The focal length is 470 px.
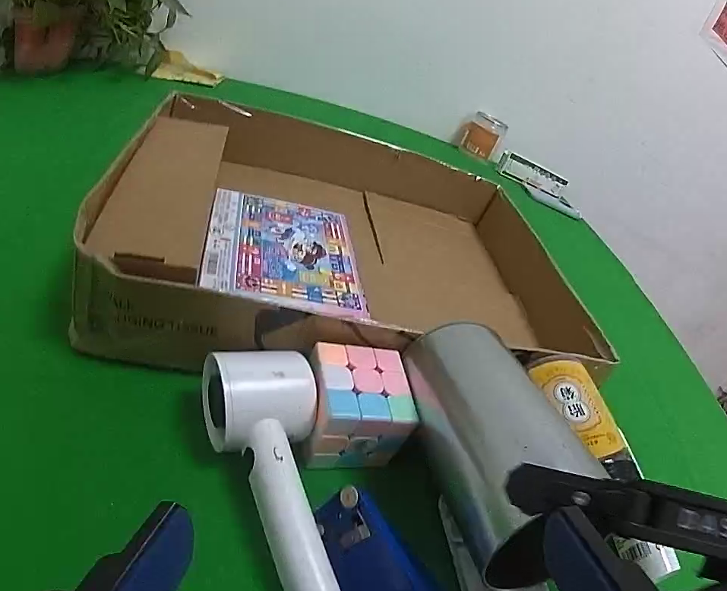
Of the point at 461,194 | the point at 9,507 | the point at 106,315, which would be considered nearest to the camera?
the point at 9,507

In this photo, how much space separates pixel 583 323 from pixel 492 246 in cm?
20.4

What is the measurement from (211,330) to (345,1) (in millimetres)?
901

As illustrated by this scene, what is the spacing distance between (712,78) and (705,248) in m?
0.623

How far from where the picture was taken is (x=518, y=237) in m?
0.552

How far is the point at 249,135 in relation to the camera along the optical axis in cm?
51.9

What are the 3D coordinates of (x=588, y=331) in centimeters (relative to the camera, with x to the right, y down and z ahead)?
(21.2, 2.8, 40.7)

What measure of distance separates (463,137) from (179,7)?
2.324 ft

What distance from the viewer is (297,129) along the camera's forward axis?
0.524 metres

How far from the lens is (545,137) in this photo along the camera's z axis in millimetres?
1089

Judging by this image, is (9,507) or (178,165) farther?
(178,165)

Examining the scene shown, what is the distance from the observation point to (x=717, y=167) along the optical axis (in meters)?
1.127

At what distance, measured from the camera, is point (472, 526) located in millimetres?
213

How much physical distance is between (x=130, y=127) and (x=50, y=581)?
616mm

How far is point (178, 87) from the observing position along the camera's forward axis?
0.809 m

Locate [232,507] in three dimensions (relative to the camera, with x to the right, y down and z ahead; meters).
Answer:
(-0.072, 0.113, 0.229)

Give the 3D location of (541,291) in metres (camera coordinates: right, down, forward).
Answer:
(0.193, -0.009, 0.488)

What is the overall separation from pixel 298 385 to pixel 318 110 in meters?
0.833

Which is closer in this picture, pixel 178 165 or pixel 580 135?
pixel 178 165

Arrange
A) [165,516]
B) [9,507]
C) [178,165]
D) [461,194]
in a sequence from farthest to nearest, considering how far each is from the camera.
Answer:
[461,194] > [178,165] > [9,507] > [165,516]

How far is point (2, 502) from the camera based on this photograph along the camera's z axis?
0.175m

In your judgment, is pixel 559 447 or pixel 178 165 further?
pixel 178 165

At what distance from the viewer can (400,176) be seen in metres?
0.583
